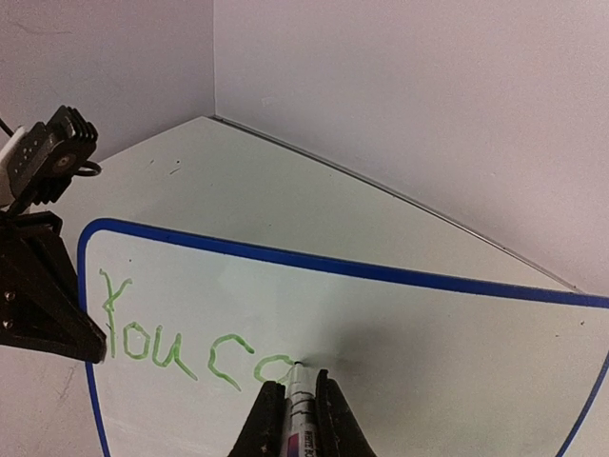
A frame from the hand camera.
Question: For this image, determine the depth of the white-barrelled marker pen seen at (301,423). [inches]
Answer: Approximately 2.7 inches

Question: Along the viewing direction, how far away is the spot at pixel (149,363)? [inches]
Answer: Approximately 5.8 inches

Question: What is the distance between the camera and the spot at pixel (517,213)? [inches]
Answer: Approximately 17.1 inches

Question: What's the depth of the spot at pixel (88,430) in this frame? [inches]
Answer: Approximately 8.4 inches

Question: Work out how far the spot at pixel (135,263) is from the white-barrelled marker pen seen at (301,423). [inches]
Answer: Approximately 4.4 inches

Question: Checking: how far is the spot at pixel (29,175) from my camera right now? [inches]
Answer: Approximately 5.0 inches

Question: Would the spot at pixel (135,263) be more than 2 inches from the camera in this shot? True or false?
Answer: True

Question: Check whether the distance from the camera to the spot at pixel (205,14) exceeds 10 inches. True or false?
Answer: True

